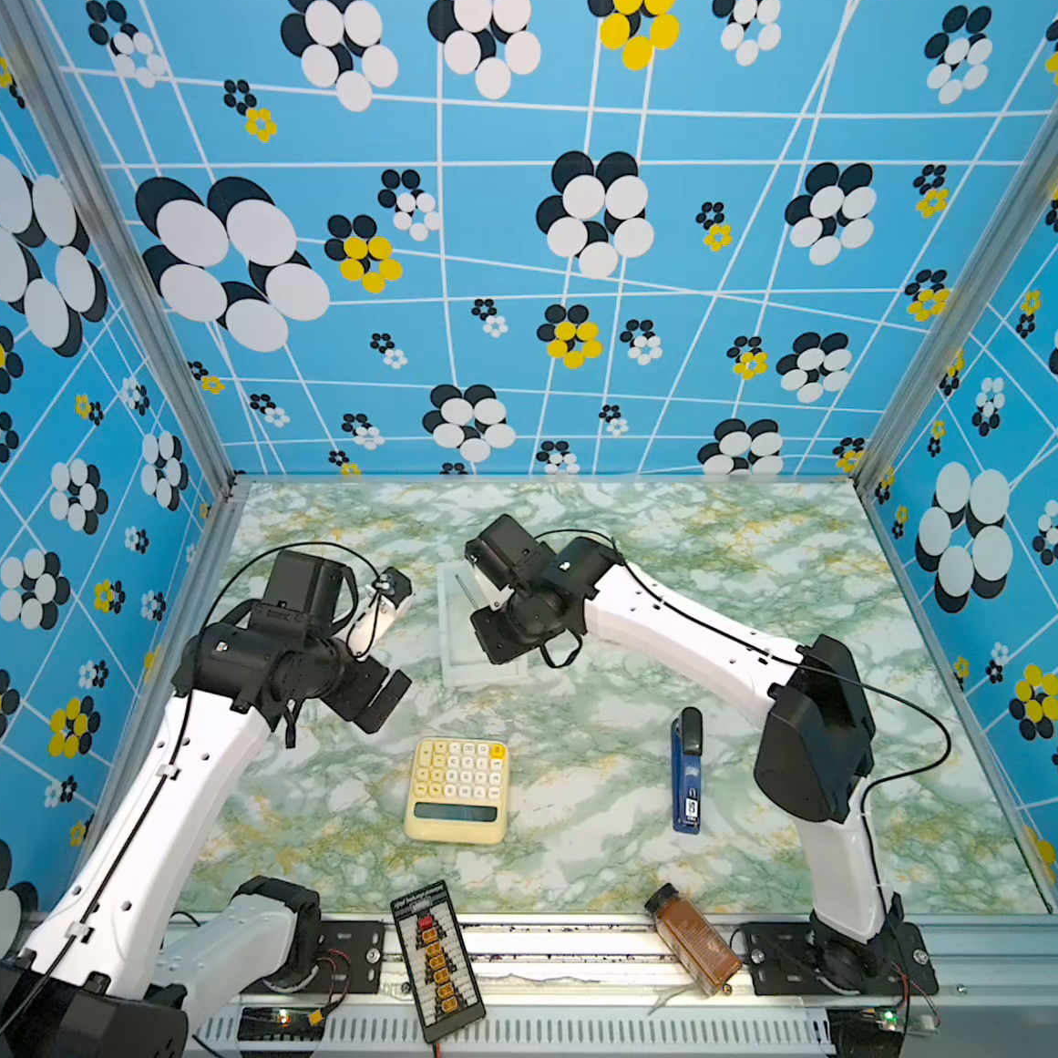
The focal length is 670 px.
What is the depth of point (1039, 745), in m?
0.861
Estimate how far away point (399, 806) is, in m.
0.856
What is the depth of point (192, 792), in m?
0.441
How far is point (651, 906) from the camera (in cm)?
76.3
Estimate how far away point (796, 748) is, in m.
0.494
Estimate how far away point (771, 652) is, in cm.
52.6
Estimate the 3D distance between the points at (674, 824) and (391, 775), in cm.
36.8
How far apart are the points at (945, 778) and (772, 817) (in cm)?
23.9
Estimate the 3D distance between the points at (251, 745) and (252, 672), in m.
0.052
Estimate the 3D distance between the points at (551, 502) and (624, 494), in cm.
13.4
